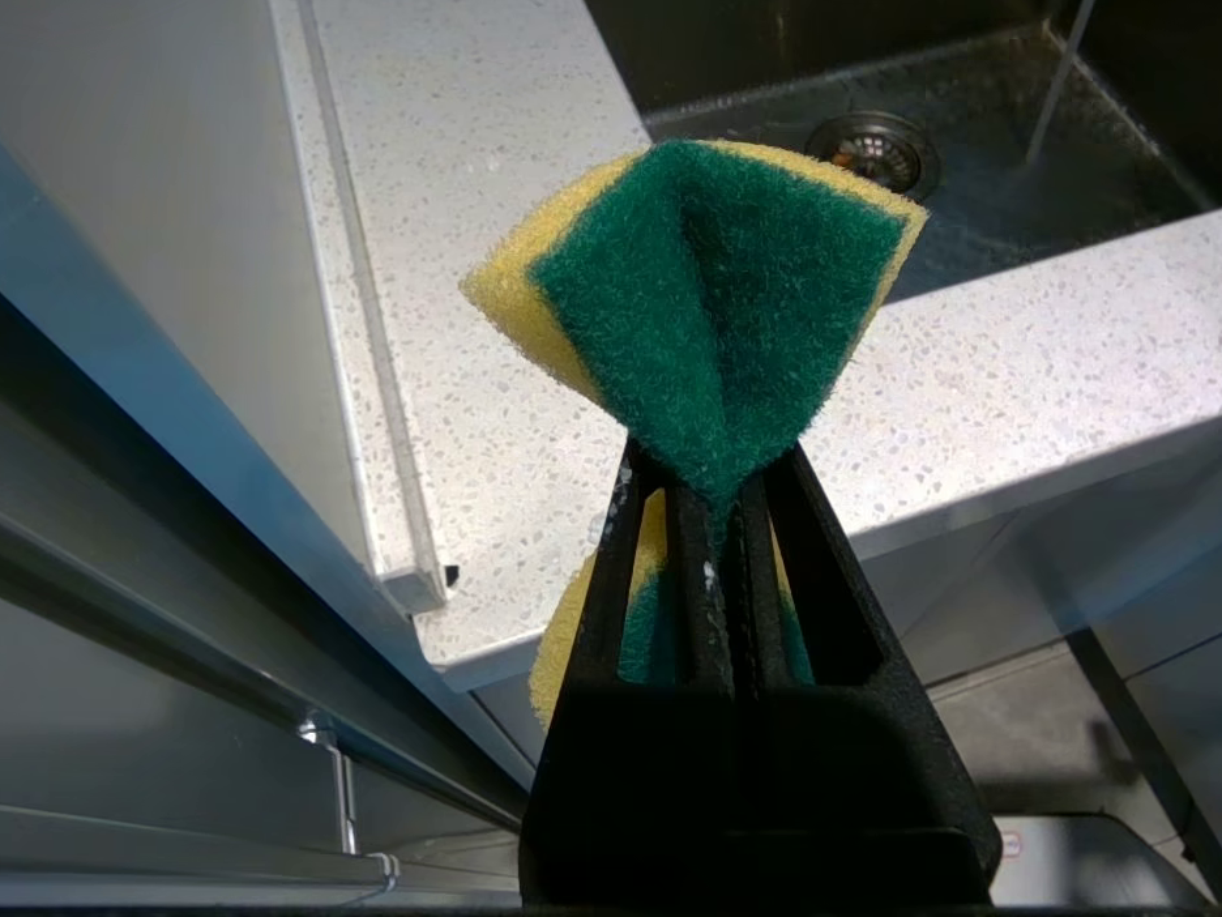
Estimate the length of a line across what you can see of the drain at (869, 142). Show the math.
Real size ≈ 11.1 cm
Edge pixels: (823, 123), (937, 171)
Apparent size = √((937 − 823)² + (171 − 123)²) = 124 px
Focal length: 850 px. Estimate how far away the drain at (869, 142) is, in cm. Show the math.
Distance = focal length × real size / apparent size = 850 × 11.1 / 124 = 76.1 cm
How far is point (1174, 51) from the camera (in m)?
0.715
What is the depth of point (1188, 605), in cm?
88.2
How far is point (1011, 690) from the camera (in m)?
1.106
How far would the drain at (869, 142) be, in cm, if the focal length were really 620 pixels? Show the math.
Distance = focal length × real size / apparent size = 620 × 11.1 / 124 = 55.5 cm
